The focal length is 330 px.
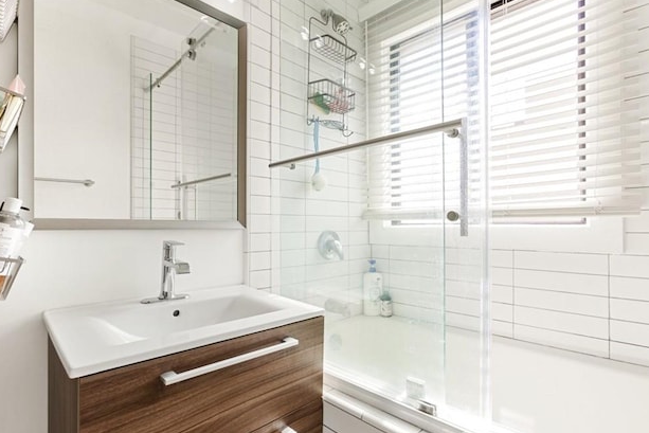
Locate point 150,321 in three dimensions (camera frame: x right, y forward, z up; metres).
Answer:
(-0.53, 1.01, -0.32)

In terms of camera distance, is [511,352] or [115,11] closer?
[115,11]

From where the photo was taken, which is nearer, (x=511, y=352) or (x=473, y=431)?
(x=473, y=431)

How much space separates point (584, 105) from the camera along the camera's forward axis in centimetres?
141

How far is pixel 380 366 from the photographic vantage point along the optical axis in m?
1.22

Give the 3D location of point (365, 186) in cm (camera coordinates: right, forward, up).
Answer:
(18, 147, 13)

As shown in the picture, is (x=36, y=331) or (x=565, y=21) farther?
(x=565, y=21)

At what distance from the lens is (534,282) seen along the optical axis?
5.20ft

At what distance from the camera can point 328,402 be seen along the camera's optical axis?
1125 mm

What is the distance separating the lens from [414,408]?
102 centimetres

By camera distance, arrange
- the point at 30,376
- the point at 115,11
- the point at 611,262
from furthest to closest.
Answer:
the point at 611,262 > the point at 115,11 > the point at 30,376

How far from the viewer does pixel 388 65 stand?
62.0 inches

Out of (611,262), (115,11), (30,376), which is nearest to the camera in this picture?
(30,376)

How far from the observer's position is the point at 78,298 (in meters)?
0.97

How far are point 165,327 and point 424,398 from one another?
2.74ft

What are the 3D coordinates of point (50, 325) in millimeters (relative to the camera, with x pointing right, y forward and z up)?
(-660, 802, -263)

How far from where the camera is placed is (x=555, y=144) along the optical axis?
153 cm

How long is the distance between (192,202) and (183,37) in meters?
0.61

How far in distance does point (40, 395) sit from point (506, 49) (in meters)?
2.20

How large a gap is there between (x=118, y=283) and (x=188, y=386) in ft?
1.65

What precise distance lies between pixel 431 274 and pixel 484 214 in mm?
259

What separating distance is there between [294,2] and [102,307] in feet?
4.85

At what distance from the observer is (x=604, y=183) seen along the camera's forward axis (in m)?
1.39
